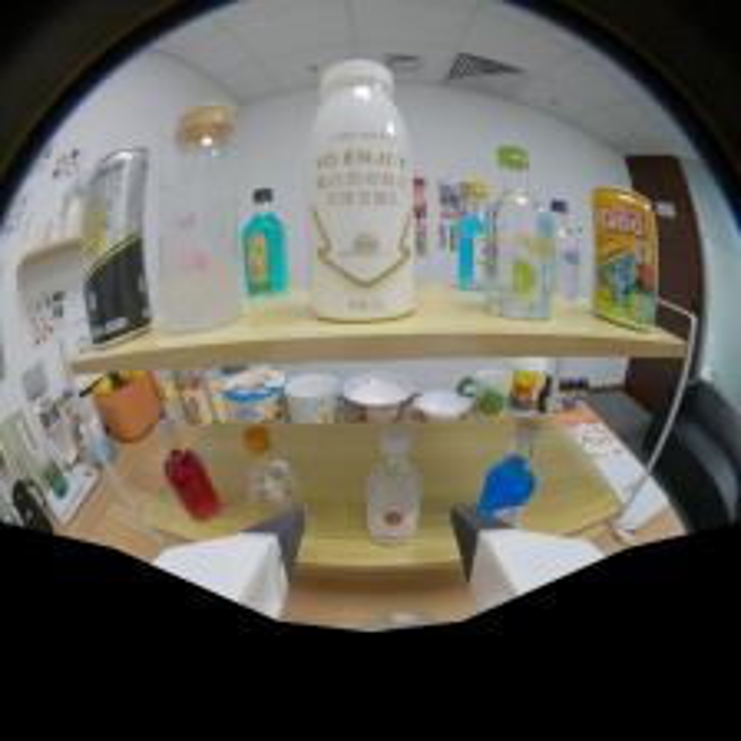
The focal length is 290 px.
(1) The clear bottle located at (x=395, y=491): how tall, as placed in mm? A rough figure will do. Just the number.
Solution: 99
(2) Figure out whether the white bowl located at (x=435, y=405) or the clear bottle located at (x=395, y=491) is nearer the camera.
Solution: clear bottle
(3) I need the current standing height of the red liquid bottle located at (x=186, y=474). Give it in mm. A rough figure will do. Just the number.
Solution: 95
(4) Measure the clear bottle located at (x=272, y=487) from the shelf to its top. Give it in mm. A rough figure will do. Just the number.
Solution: 98
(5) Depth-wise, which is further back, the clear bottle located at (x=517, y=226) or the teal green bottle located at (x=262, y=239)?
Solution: teal green bottle
